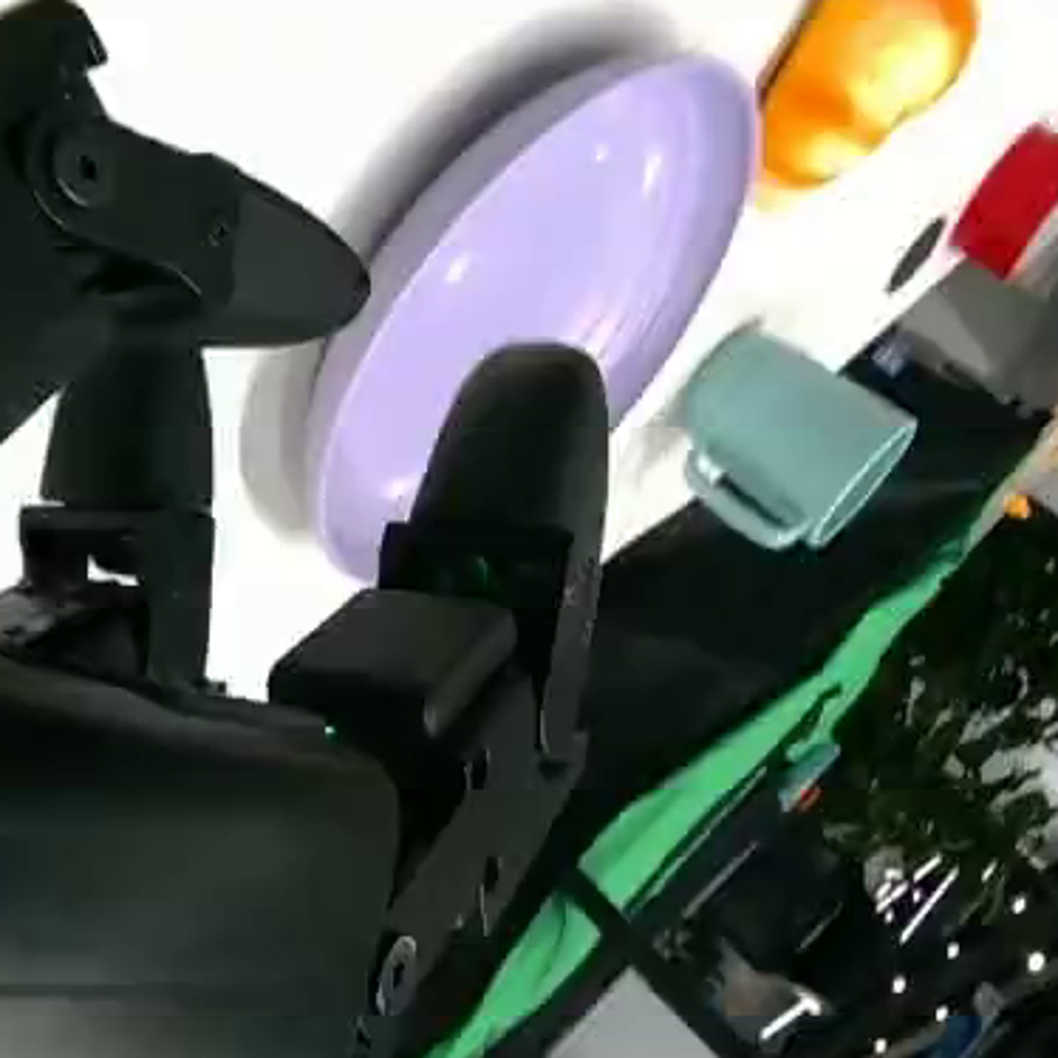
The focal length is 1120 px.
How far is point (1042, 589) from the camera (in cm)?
443.5
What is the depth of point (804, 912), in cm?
355.2
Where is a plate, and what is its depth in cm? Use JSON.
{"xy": [561, 267], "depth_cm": 36.7}
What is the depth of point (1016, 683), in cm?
453.4
